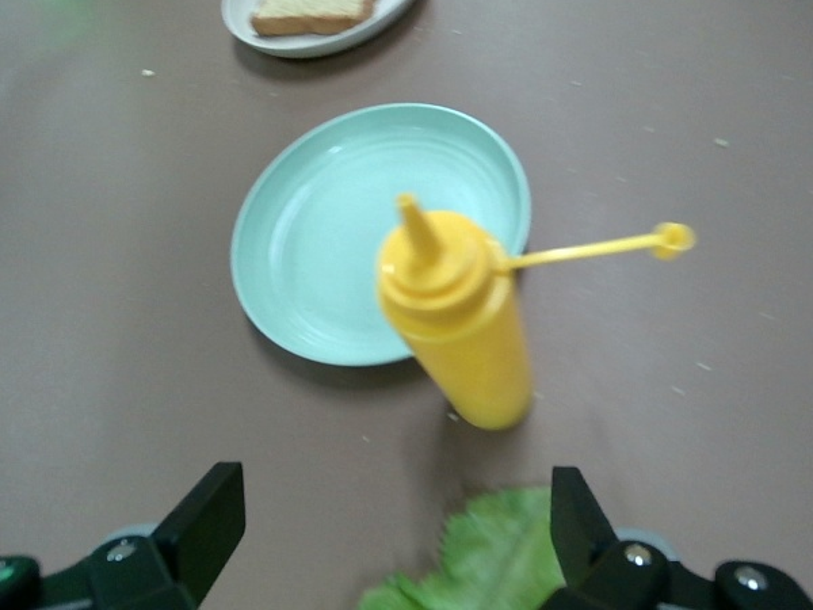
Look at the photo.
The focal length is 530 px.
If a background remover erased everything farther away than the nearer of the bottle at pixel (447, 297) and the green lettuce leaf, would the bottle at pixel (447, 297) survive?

Yes

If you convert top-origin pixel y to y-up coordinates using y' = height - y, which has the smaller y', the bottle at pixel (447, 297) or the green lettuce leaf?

The green lettuce leaf

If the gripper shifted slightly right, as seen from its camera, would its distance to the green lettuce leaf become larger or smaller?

Smaller

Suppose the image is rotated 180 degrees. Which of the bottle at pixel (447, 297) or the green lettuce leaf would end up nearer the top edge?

The green lettuce leaf

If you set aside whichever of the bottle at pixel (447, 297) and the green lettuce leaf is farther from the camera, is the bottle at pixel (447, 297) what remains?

Yes

